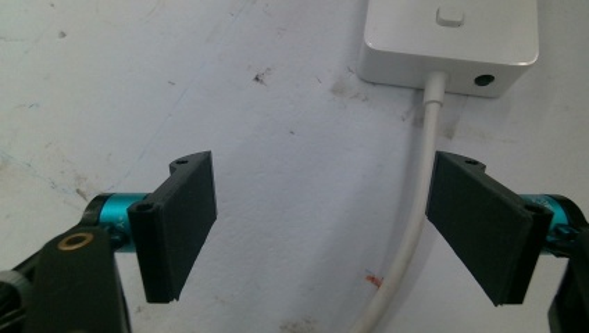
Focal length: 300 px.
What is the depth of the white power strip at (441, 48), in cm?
14.6
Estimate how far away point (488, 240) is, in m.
0.077
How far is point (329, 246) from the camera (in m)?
0.157
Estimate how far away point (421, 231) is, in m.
0.149
